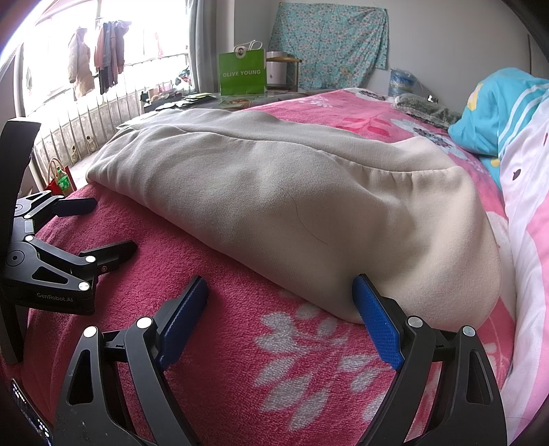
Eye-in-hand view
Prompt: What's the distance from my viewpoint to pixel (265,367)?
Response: 10.7 cm

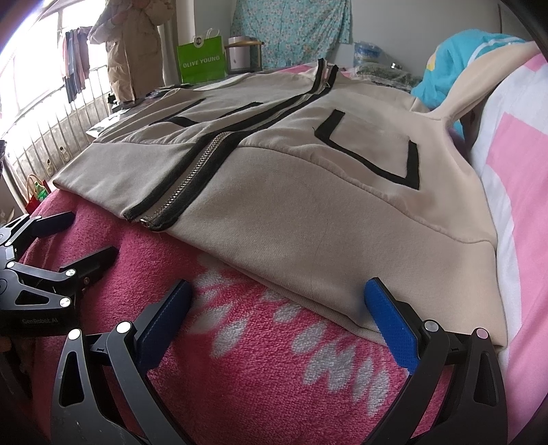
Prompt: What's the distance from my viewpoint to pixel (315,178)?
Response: 15.7 cm

